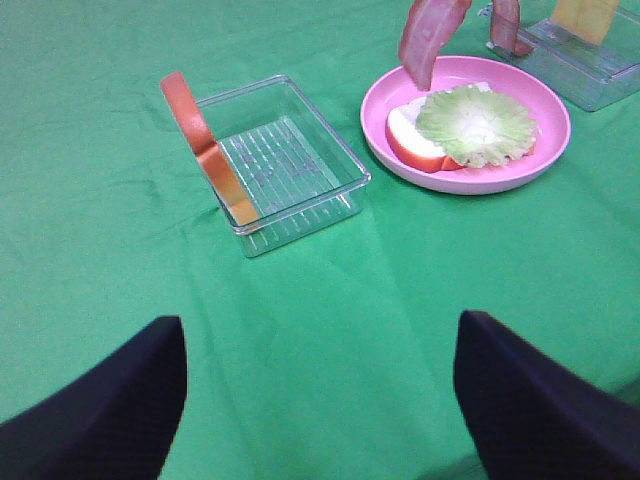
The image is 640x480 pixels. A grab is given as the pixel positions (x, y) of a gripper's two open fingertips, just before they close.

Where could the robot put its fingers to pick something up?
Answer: [[315, 169], [356, 148]]

